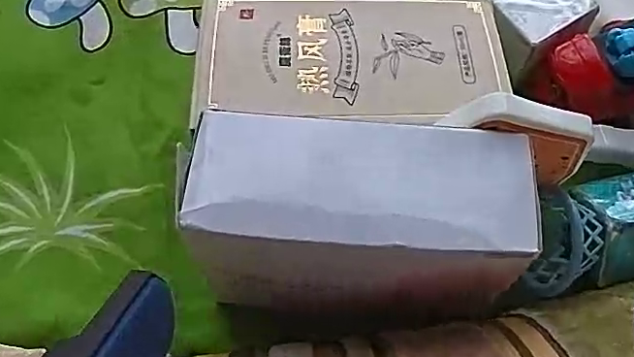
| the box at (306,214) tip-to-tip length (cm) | 8.6 |
